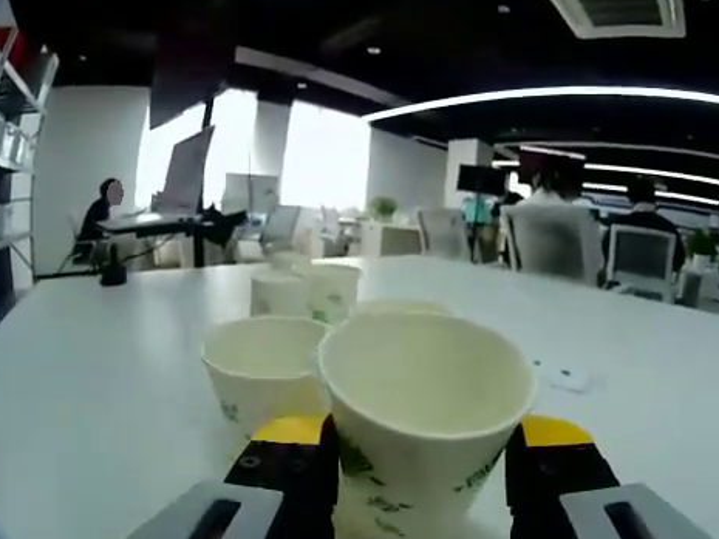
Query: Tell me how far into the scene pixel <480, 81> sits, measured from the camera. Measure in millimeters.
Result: 3582 millimeters.
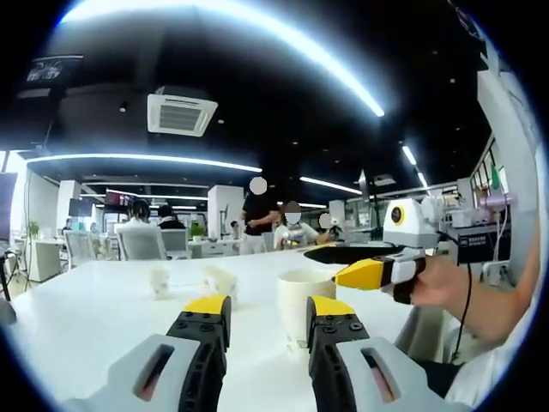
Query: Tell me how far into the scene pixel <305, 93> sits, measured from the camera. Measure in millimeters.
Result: 1990 millimeters.
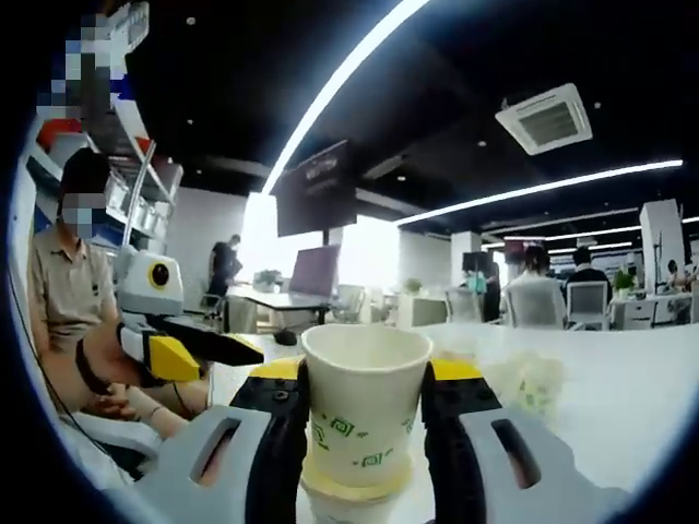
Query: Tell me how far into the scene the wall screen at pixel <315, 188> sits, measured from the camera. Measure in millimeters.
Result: 1044 millimeters.
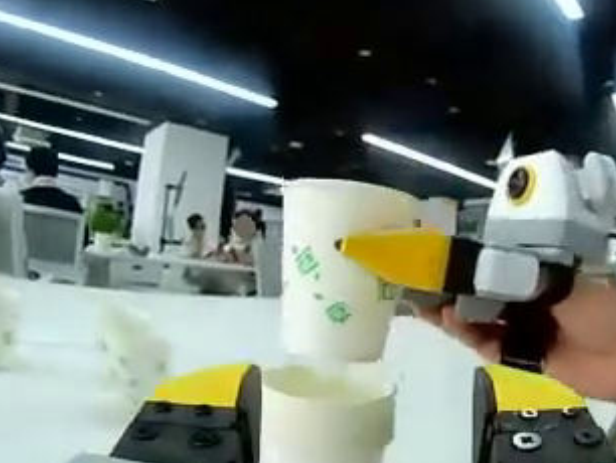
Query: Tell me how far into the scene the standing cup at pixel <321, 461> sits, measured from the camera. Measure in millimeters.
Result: 172 millimeters.
